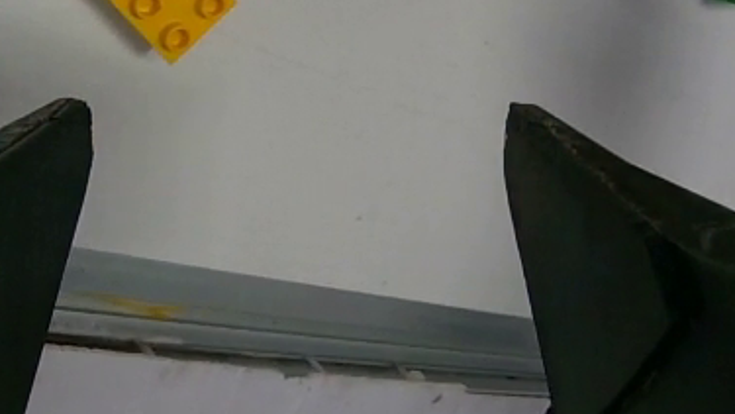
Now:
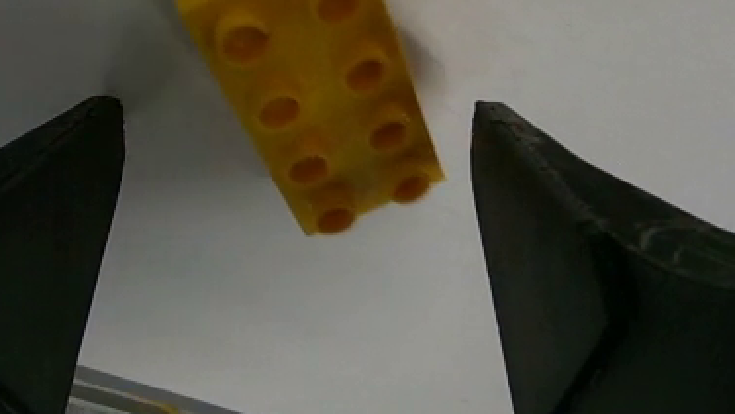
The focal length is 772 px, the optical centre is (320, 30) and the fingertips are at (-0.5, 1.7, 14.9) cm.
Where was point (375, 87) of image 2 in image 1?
out of view
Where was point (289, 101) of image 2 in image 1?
out of view
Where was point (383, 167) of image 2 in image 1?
out of view
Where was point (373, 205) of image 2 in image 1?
[197, 22]
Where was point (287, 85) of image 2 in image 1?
out of view
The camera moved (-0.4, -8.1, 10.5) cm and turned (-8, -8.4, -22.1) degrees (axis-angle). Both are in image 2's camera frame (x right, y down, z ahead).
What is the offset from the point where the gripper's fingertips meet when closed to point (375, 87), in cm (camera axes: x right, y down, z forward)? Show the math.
Match in image 1: out of view, so can't triangulate
Estimated depth: about 13.5 cm
Right of the camera = (x - centre x) * depth / focal length = (375 - 320) * 13.5 / 772 = 1.0 cm
Down from the camera = (y - centre y) * depth / focal length = (87 - 30) * 13.5 / 772 = 1.0 cm
From the fingertips = (right, down, depth) - fingertips = (1.0, 1.0, 13.5) - (-0.5, 1.7, 14.9) = (1.5, -0.7, -1.4) cm
Would the fingertips close on that exact spot? maybe
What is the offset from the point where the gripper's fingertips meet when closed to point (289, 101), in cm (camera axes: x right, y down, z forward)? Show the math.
Match in image 1: out of view, so can't triangulate
Estimated depth: about 13.6 cm
Right of the camera = (x - centre x) * depth / focal length = (289 - 320) * 13.6 / 772 = -0.5 cm
Down from the camera = (y - centre y) * depth / focal length = (101 - 30) * 13.6 / 772 = 1.3 cm
From the fingertips = (right, down, depth) - fingertips = (-0.5, 1.3, 13.6) - (-0.5, 1.7, 14.9) = (0.0, -0.4, -1.3) cm
Would the fingertips close on that exact spot? maybe
